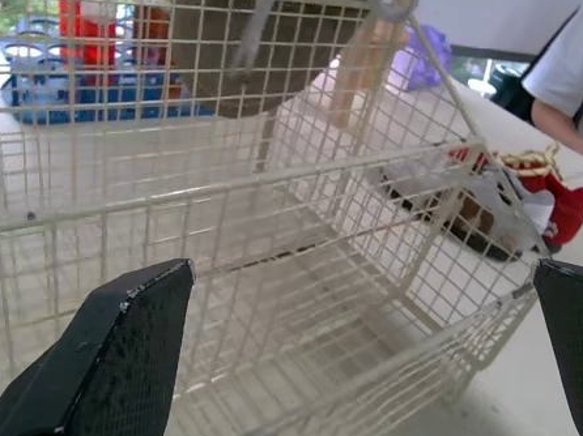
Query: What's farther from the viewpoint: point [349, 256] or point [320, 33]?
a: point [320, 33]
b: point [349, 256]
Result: b
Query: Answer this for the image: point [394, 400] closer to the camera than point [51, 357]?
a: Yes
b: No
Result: b
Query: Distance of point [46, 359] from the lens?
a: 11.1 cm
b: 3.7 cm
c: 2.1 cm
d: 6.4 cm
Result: d
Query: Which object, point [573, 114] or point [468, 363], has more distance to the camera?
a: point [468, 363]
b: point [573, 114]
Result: b
